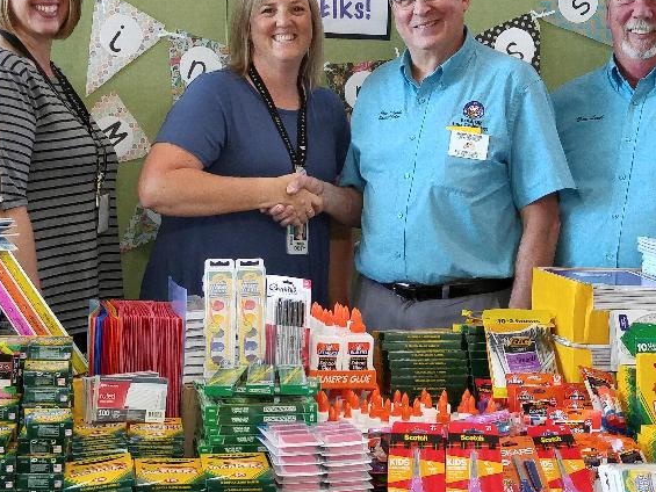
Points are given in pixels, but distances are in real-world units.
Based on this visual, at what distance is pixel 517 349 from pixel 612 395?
1.04 feet

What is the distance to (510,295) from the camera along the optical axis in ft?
10.7

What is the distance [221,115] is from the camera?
3.25 m

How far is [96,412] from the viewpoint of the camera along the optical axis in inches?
83.9

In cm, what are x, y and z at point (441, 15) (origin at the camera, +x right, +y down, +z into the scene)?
(36, -74, 324)

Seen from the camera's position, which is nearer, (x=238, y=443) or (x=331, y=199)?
(x=238, y=443)

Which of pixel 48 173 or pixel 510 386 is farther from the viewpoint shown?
pixel 48 173

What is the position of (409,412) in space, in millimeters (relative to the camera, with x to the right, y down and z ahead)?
(184, 377, 2313)

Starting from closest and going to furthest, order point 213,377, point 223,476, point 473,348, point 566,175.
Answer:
point 223,476, point 213,377, point 473,348, point 566,175

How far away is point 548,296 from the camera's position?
272 centimetres

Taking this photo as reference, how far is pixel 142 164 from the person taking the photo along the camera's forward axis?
3919mm

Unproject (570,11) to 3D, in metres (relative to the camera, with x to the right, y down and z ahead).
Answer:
(0.95, -0.92, 3.94)

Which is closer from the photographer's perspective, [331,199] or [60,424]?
[60,424]

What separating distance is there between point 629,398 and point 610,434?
95mm

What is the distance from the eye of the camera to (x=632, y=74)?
3.37 metres

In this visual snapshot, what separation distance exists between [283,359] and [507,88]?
4.26 ft

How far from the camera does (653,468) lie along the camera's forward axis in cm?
198

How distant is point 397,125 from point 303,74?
399mm

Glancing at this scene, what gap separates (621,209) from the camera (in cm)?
324

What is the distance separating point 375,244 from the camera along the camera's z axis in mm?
3315

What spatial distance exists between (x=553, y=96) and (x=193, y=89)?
4.11 feet

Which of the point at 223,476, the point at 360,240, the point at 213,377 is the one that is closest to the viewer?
the point at 223,476

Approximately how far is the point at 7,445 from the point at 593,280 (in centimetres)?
149
